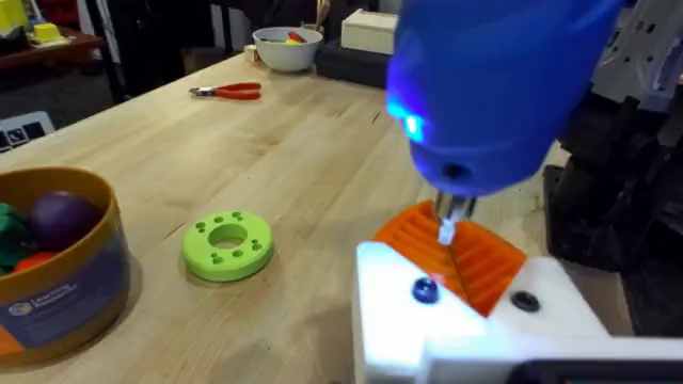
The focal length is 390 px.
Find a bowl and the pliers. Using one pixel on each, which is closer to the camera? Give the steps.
Bowl: pixel (289, 48), depth ≈ 80.8 cm
Pliers: pixel (226, 92), depth ≈ 73.3 cm
Comparison: 73.3 < 80.8
Answer: pliers
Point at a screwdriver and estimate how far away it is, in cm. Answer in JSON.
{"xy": [491, 97], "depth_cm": 7.6}
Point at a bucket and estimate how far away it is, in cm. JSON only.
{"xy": [59, 278], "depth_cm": 25.6}
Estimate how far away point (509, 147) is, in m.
0.083
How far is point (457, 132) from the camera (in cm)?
8.4
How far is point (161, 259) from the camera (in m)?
0.386
